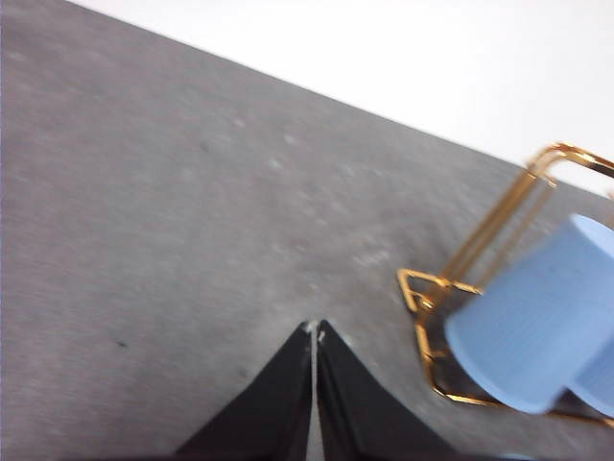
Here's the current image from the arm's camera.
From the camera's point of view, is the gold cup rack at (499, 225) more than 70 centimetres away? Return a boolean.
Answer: False
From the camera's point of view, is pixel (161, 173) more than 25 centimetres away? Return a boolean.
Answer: True
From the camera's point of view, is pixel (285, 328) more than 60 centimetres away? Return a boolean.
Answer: False
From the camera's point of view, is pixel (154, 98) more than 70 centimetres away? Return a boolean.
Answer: False
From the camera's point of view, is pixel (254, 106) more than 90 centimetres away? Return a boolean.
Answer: False
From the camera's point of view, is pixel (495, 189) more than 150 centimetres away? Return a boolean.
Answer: False
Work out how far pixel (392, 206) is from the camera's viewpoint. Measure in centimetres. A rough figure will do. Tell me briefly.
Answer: 51 centimetres from the camera.
